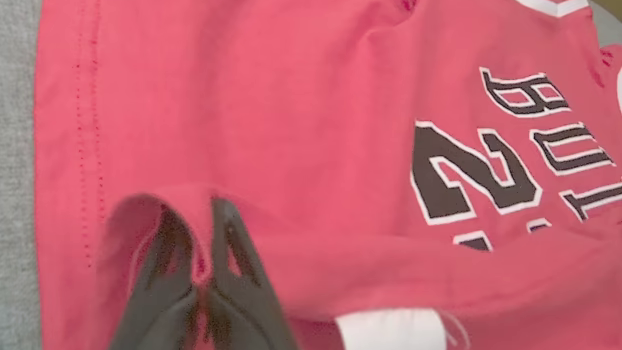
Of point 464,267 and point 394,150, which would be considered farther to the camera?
point 394,150

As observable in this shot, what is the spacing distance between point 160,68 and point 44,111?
0.039 m

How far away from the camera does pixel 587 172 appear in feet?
0.917

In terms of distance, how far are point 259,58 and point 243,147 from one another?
4.2cm

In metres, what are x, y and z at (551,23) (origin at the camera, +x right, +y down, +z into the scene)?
(0.158, -0.102, 0.367)

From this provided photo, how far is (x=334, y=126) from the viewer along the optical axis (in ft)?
0.608

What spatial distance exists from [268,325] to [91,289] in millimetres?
56

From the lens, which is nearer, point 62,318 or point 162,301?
point 162,301

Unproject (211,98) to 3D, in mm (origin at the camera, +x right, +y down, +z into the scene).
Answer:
(-32, -25, 158)

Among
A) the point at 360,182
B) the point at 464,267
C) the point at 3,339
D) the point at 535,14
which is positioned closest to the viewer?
the point at 3,339

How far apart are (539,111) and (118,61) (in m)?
0.227

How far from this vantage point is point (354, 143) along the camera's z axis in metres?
0.185

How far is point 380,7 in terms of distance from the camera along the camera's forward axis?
23.8 centimetres

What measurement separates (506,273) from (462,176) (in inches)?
2.31

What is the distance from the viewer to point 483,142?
23.9 cm

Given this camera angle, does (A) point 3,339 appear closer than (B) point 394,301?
Yes

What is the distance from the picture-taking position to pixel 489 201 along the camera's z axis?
217 millimetres

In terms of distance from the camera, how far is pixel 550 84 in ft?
1.013

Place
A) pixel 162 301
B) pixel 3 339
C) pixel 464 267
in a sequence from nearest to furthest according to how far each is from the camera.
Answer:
pixel 162 301 → pixel 3 339 → pixel 464 267

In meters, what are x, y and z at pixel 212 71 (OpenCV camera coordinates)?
(-0.033, -0.035, 0.163)

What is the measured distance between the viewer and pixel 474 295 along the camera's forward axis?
149 millimetres

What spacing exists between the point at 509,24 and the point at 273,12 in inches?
6.91

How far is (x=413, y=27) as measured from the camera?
23.4 cm
